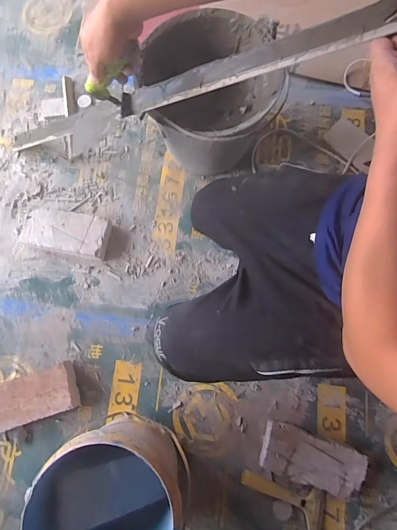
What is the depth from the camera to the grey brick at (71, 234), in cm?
83.5
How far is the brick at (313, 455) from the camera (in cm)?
70.6
